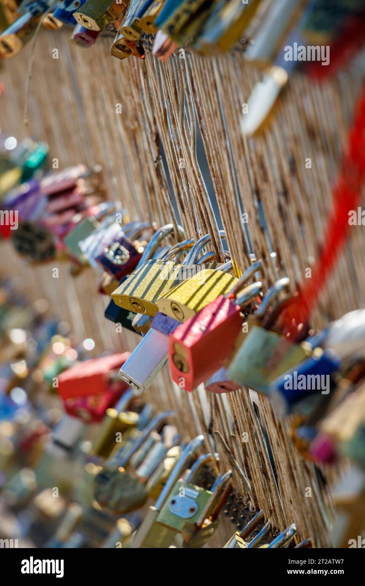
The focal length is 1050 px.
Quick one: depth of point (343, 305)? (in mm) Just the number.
473
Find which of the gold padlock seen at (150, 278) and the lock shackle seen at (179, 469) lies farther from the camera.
lock shackle
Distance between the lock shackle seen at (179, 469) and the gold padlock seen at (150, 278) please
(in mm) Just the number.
157
